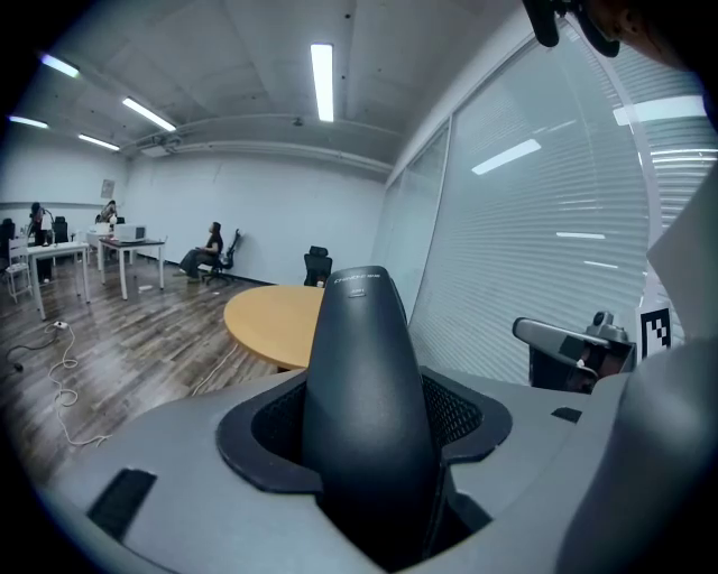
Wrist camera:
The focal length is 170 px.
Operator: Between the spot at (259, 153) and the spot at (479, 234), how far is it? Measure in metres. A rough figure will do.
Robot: roughly 4.2 meters
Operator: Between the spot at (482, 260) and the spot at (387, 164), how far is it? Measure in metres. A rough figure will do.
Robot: roughly 2.8 meters
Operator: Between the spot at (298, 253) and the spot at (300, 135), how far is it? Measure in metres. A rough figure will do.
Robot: roughly 2.5 meters
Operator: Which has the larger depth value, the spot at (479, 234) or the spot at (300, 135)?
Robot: the spot at (300, 135)
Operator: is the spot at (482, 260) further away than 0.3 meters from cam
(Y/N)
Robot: Y
